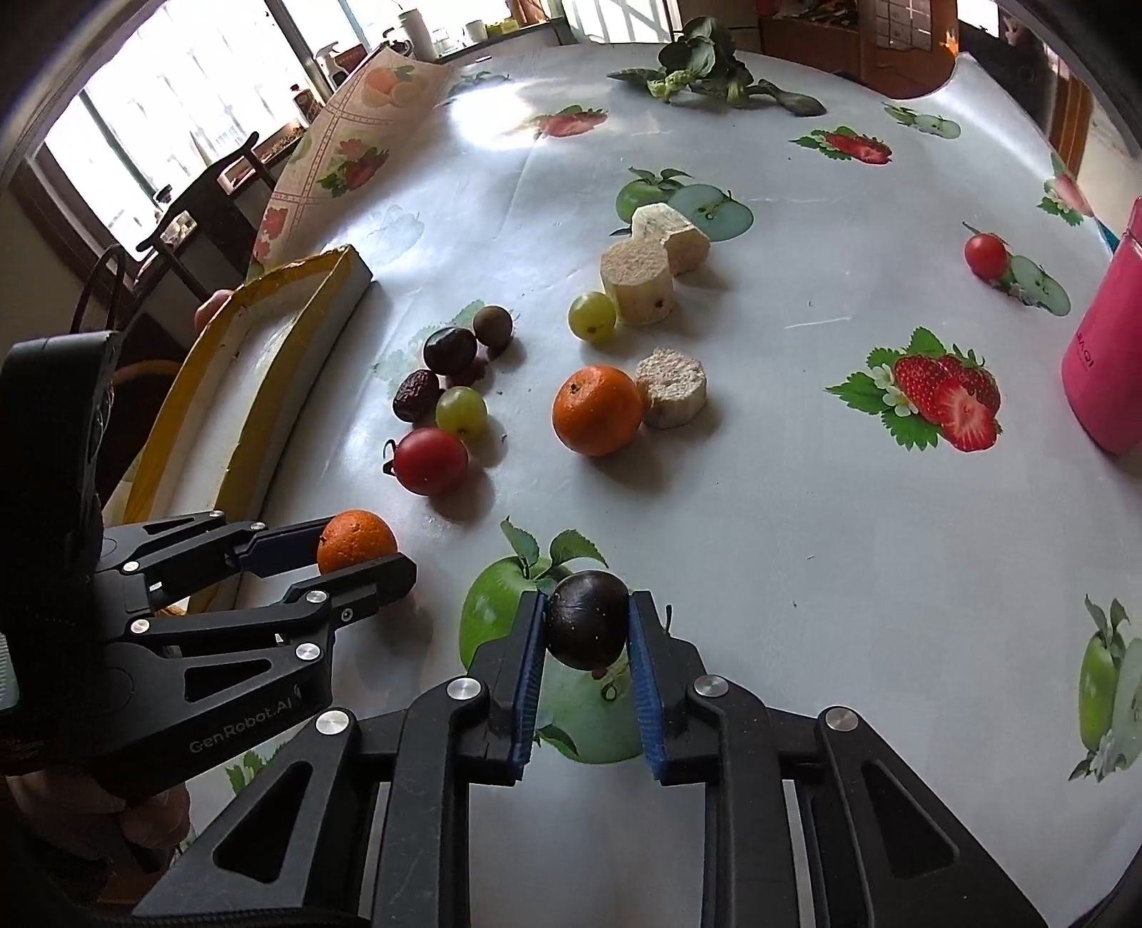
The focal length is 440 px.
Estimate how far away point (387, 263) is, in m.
0.299
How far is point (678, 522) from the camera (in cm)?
15.7
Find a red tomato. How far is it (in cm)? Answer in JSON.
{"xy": [430, 459], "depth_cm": 17.3}
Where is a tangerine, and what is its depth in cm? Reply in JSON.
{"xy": [597, 414], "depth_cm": 15.7}
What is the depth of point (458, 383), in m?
0.218
